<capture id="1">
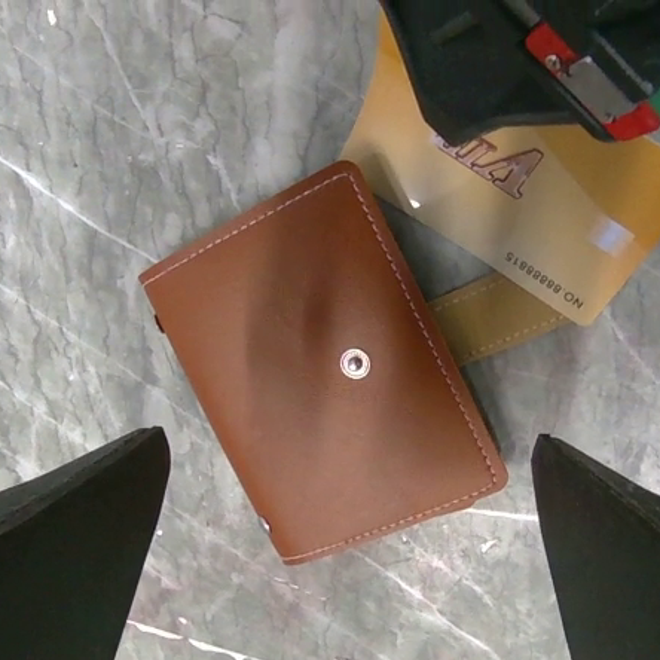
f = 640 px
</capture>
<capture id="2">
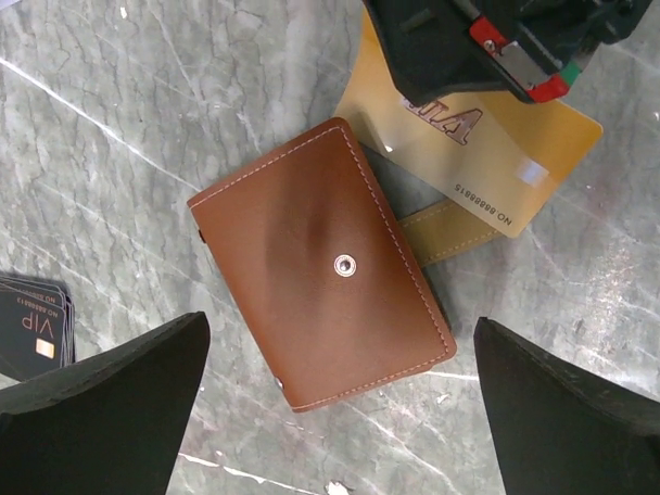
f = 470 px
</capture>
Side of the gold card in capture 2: right.
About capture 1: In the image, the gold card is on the right.
